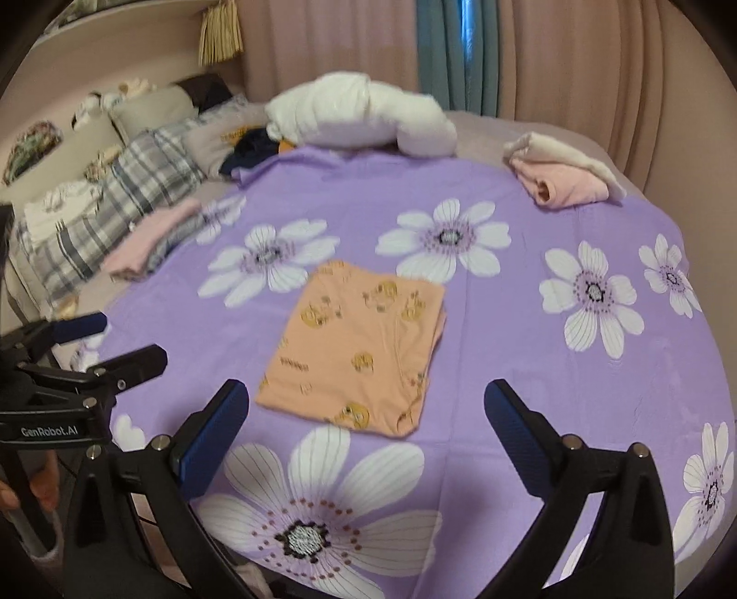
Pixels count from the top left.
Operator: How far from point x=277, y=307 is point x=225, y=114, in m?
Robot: 1.059
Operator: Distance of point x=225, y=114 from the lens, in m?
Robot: 0.892
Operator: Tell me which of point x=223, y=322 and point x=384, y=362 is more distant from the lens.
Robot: point x=223, y=322
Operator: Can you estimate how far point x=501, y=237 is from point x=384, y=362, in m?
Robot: 0.348
